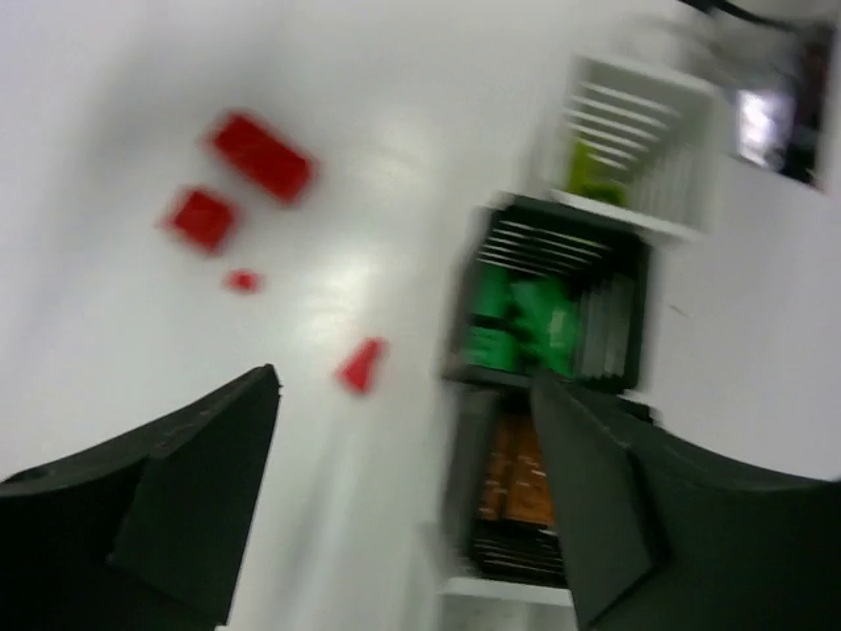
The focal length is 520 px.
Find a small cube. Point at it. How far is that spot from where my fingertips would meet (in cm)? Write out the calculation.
Where the fingertips would meet: at (402, 380), depth ≈ 14.9 cm
Small cube: at (203, 217), depth ≈ 30.9 cm
Ahead = object depth − fingertip depth = 30.9 − 14.9 = 16.0 cm
Right of the fingertips ≈ -12.8 cm
Down from the fingertips ≈ -7.8 cm
Total distance = √(ahead² + right² + down²) = √(16.0² + (-12.8)² + (-7.8)²) = 21.9 cm
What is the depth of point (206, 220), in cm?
30.9
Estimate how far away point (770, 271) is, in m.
0.355
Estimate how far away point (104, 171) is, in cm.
32.6
